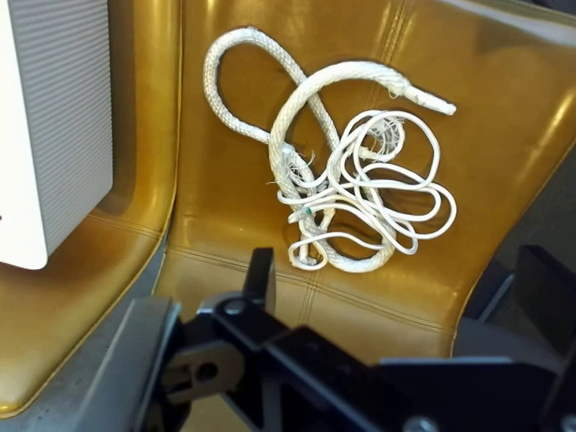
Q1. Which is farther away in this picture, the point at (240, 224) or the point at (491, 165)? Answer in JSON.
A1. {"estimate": "point at (240, 224)"}

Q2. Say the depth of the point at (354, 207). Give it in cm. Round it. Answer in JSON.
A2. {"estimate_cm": 54}

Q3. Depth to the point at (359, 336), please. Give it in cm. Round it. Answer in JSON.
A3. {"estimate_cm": 60}

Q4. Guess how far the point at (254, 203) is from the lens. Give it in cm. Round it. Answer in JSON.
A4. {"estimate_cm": 59}

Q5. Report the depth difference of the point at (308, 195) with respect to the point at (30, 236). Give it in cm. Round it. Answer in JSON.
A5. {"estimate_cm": 8}

